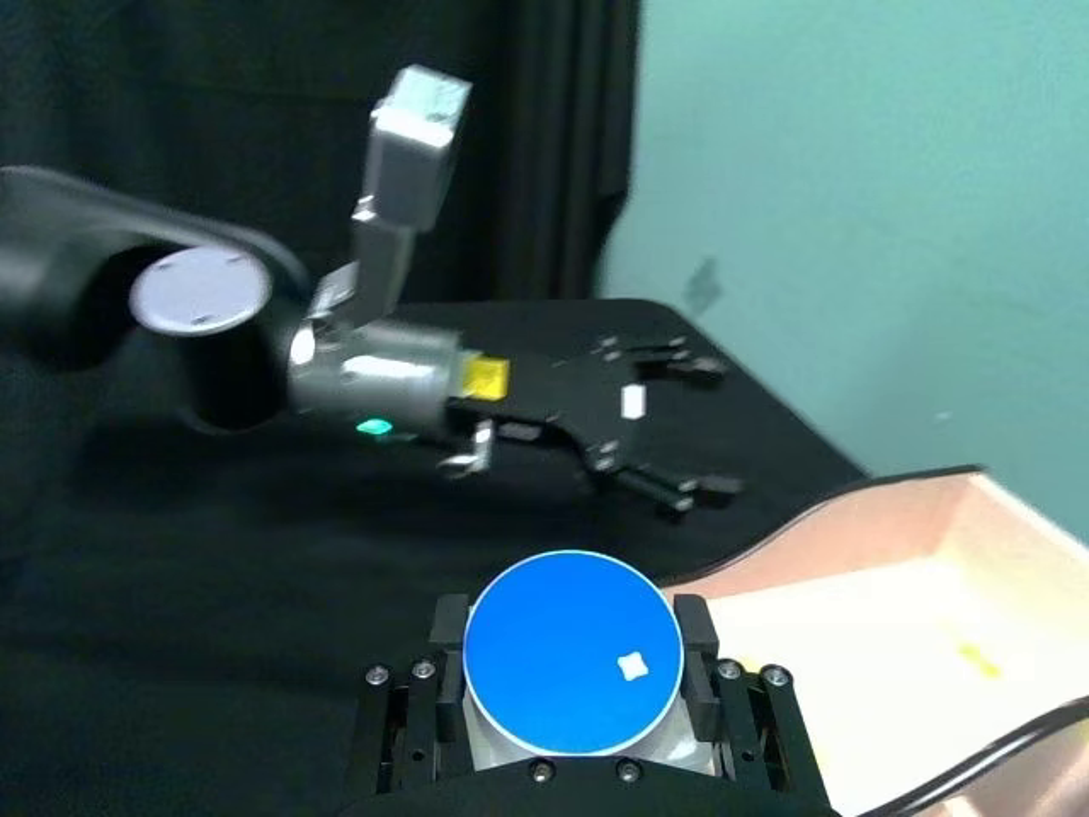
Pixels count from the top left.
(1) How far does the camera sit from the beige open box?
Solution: ~30.2 cm
